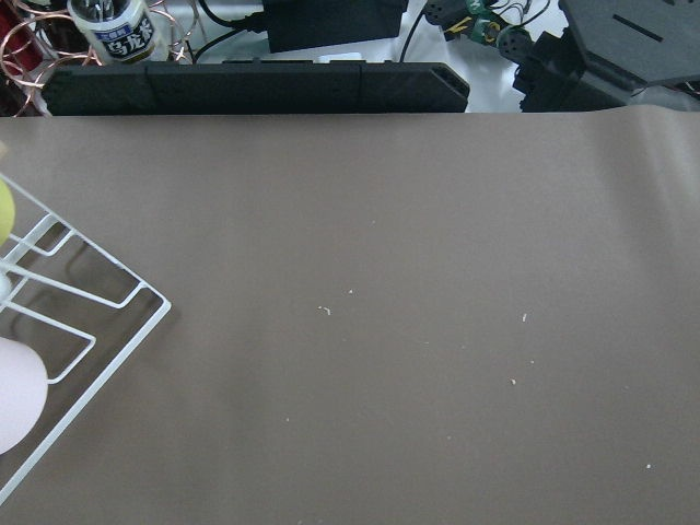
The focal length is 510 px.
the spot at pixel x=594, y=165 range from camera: 475 mm
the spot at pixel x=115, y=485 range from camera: 370 mm
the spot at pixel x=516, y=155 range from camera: 475 mm
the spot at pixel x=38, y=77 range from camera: 530 mm
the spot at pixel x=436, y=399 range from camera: 400 mm
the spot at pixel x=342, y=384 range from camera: 401 mm
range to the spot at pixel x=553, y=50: 523 mm
